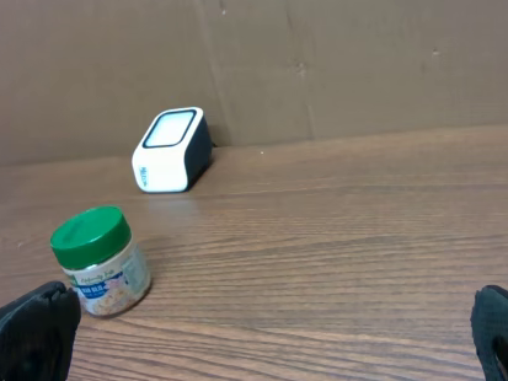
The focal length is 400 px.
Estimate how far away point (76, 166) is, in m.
0.781
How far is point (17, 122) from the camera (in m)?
0.835
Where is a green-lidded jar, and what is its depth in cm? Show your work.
Location: (99, 256)
Edge pixels: (79, 215), (125, 308)
Apparent size = √((125 − 79)² + (308 − 215)²) = 104 px
True size ≈ 9.9 cm
Distance from the camera = focal length × true size / apparent size = 400 × 9.9 / 104 = 38.1 cm
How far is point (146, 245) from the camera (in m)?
0.471
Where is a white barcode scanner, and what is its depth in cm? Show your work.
Location: (170, 160)
Edge pixels: (133, 154), (212, 146)
Apparent size = √((212 − 133)² + (154 − 146)²) = 79 px
True size ≈ 11.7 cm
Distance from the camera = focal length × true size / apparent size = 400 × 11.7 / 79 = 59.2 cm
